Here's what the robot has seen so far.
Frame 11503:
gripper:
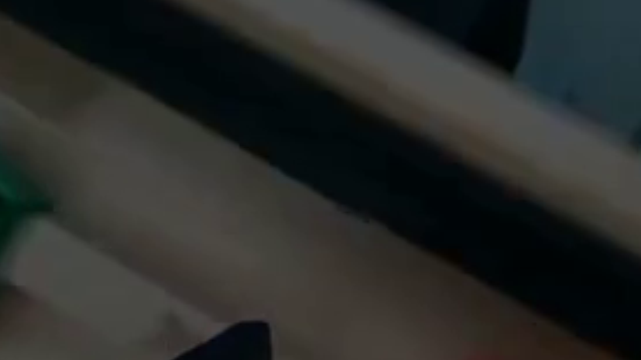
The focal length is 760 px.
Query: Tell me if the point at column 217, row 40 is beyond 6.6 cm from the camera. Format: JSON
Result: {"answer": true}
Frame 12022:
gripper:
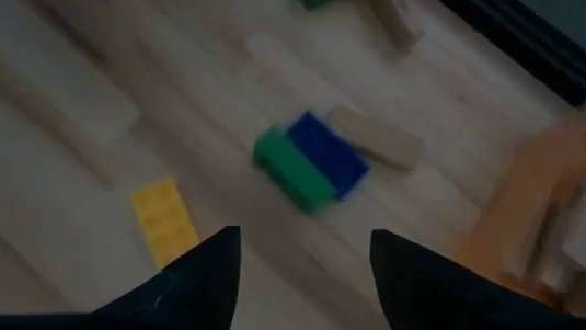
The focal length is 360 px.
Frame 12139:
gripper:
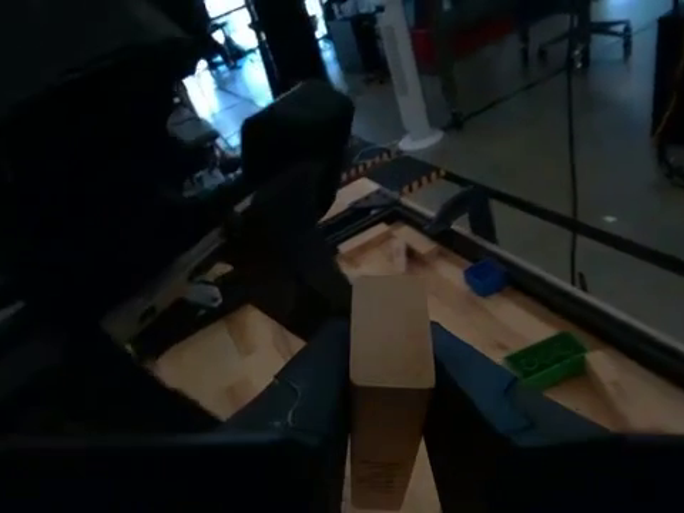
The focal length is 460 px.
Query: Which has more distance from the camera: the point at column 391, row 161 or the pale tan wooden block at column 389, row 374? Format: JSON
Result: {"answer": "point at column 391, row 161"}
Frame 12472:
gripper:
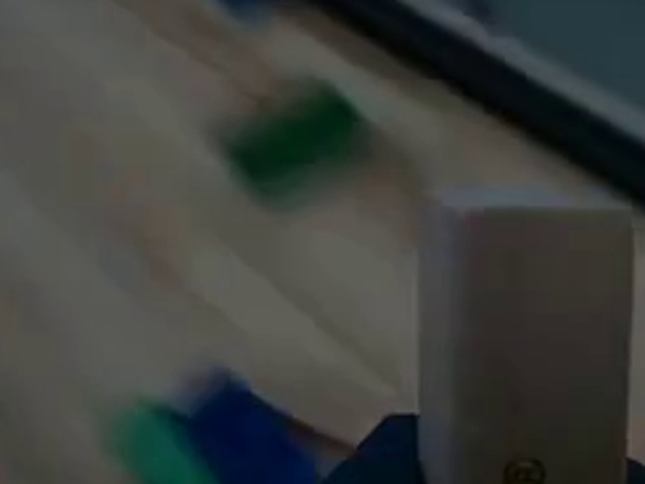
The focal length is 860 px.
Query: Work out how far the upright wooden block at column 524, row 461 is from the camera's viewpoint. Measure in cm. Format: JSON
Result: {"answer_cm": 6.8}
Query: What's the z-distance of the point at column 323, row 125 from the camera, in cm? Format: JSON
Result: {"answer_cm": 40.2}
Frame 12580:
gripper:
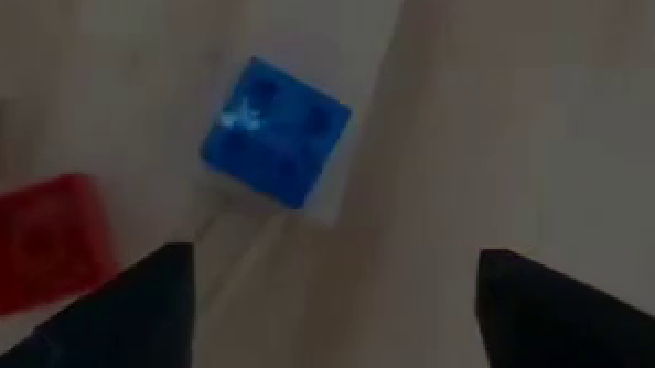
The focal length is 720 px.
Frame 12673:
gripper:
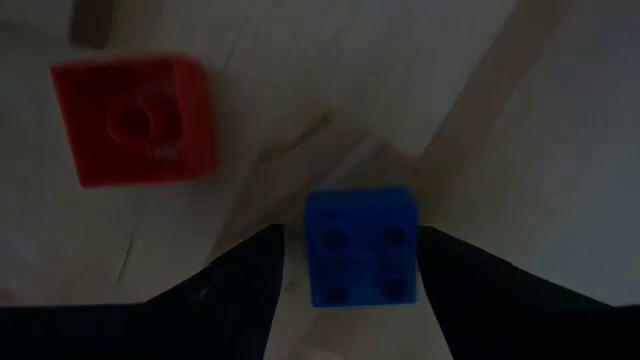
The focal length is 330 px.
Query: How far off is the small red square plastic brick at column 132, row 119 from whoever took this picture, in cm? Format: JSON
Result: {"answer_cm": 8.5}
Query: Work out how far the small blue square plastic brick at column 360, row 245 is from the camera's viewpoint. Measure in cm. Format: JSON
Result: {"answer_cm": 9.8}
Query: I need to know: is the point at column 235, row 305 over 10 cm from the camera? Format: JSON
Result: {"answer": false}
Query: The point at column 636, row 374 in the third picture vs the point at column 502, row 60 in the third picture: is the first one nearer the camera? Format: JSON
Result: {"answer": true}
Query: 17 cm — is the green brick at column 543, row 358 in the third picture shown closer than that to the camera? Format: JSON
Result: {"answer": false}
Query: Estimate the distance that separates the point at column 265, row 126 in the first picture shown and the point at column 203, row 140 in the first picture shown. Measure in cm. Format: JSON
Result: {"answer_cm": 2.4}
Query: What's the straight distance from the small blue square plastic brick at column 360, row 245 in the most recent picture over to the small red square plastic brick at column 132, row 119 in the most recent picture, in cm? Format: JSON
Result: {"answer_cm": 7.2}
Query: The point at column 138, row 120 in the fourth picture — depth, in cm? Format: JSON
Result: {"answer_cm": 46.4}
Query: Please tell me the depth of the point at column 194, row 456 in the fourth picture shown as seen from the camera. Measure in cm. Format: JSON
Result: {"answer_cm": 31.5}
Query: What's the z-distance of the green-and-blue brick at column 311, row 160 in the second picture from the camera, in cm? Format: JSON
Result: {"answer_cm": 25.1}
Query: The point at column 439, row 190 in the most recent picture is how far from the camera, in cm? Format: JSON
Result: {"answer_cm": 10.8}
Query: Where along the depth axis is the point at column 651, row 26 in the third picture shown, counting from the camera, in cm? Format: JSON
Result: {"answer_cm": 326.7}
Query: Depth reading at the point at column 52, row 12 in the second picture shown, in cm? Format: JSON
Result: {"answer_cm": 28.5}
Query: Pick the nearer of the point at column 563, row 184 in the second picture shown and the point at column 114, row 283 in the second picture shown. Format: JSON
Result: {"answer": "point at column 114, row 283 in the second picture shown"}
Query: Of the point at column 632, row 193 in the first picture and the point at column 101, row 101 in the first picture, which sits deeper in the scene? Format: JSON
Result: {"answer": "point at column 101, row 101 in the first picture"}
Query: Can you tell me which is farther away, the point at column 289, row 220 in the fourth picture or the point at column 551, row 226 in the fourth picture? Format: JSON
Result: {"answer": "point at column 289, row 220 in the fourth picture"}
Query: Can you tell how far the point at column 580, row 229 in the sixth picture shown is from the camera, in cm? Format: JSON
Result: {"answer_cm": 11.0}
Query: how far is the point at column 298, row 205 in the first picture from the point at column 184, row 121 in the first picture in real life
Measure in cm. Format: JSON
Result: {"answer_cm": 3.3}
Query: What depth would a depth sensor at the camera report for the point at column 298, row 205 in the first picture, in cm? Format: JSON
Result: {"answer_cm": 17.2}
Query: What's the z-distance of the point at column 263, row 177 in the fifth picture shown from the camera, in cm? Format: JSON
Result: {"answer_cm": 19.5}
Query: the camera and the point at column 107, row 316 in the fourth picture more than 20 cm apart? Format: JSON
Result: {"answer": true}
